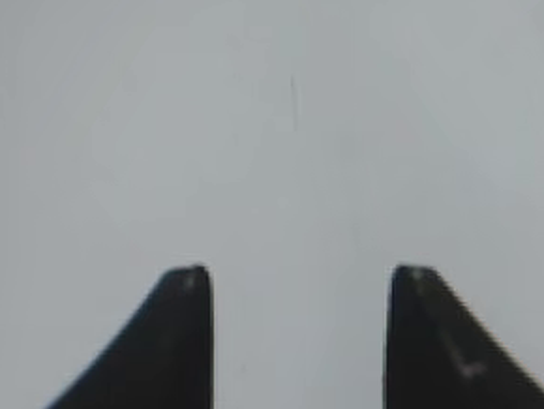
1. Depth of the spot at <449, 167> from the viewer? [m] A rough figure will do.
0.44 m
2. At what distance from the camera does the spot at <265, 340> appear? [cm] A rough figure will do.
39 cm
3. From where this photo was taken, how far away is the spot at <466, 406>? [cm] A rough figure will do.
9 cm
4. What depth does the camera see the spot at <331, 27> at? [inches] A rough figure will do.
20 in
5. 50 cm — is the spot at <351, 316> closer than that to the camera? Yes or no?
yes
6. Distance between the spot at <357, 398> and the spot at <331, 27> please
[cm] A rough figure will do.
21 cm
